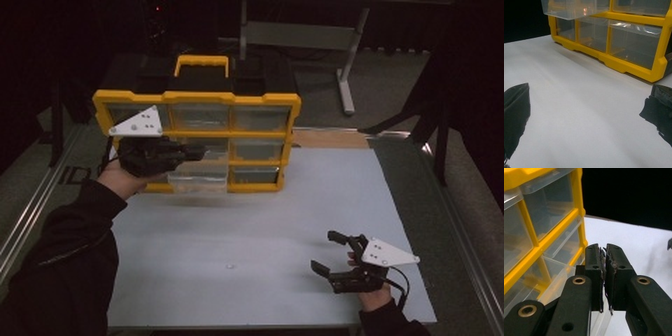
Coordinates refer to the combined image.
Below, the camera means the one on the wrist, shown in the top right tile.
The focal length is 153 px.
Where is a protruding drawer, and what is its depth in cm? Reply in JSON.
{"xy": [576, 8], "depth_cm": 28.1}
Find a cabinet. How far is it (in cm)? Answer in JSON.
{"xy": [636, 70], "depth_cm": 30.5}
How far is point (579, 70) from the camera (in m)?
0.360
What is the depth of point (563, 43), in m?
0.497
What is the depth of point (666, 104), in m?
0.083
